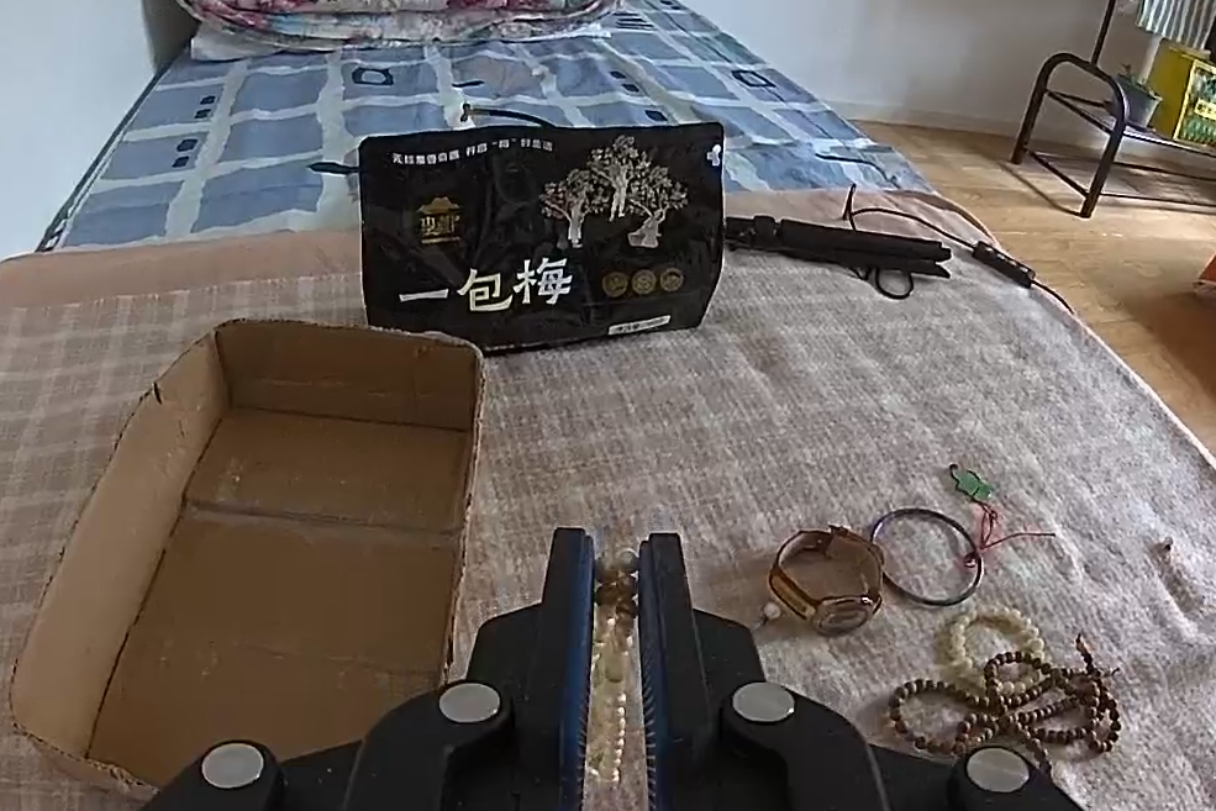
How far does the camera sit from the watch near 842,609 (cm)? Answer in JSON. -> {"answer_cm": 34.9}
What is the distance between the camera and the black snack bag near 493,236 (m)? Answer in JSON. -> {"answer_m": 0.459}
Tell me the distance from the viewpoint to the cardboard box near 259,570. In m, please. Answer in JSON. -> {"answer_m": 0.338}
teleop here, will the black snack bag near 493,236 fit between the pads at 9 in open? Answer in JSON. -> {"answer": true}
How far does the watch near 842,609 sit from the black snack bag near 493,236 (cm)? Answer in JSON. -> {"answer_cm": 29.3}
